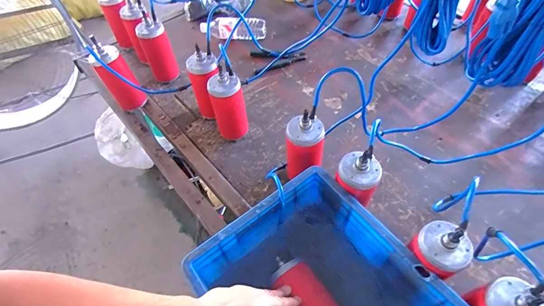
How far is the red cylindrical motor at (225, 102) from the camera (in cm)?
75.0
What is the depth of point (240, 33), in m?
1.03
